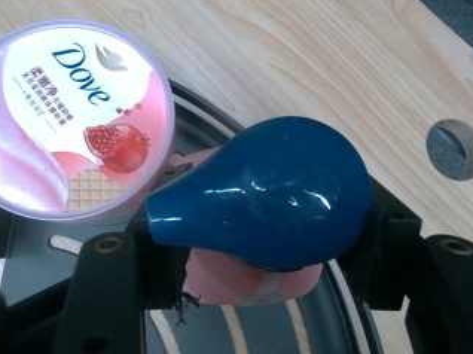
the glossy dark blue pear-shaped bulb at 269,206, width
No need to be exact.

0.03 m.

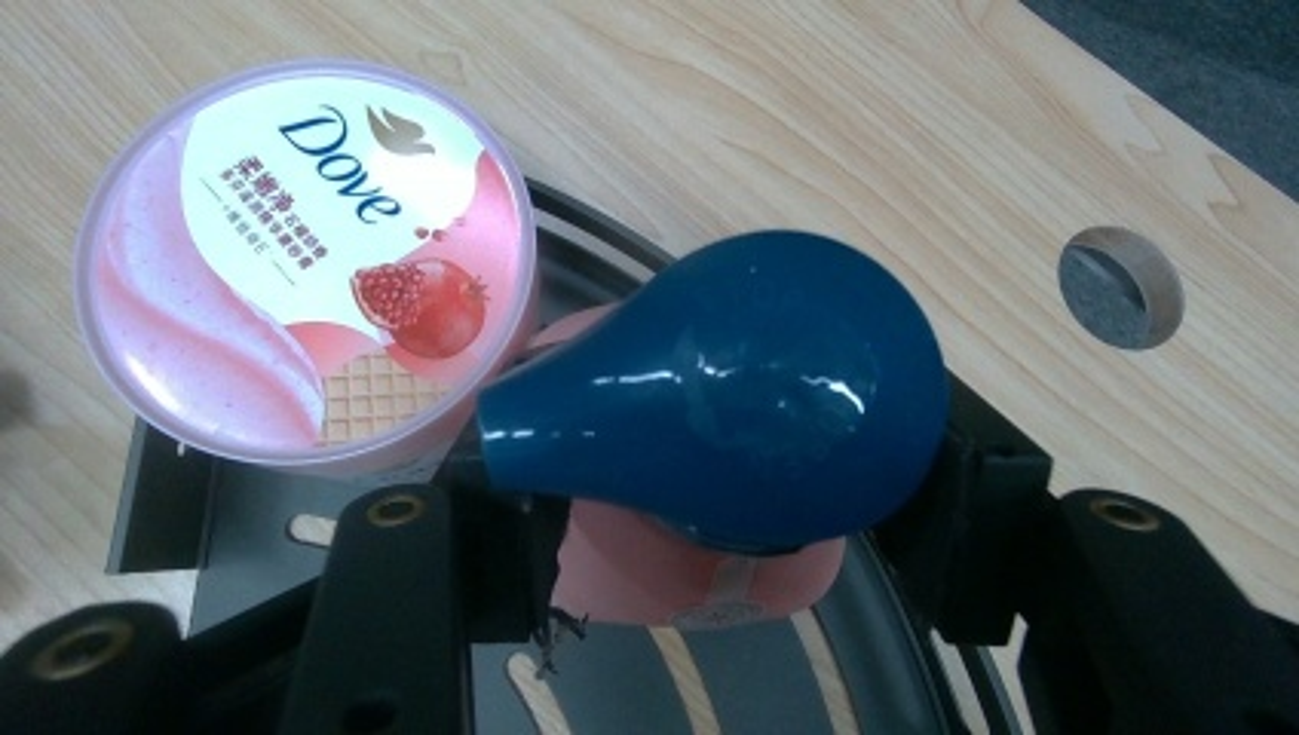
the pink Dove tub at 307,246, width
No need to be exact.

0.09 m.

